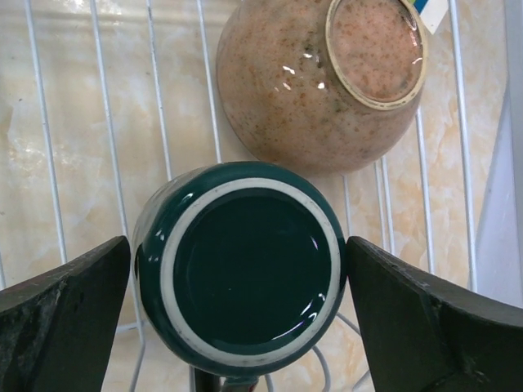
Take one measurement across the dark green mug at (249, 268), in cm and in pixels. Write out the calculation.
Physical size: about 7.7 cm
Edges: (138, 280), (344, 259)
Size in the image = sqrt((344 - 138)^2 + (280 - 259)^2) = 207 px
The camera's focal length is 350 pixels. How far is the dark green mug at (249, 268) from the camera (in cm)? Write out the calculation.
Distance = focal length * physical size / size in the image = 350 * 7.7 / 207 = 13.0 cm
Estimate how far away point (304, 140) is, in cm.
18.3
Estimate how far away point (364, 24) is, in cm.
17.3
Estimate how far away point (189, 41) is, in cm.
23.0
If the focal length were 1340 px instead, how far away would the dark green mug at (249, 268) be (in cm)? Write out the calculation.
Distance = focal length * physical size / size in the image = 1340 * 7.7 / 207 = 49.8 cm
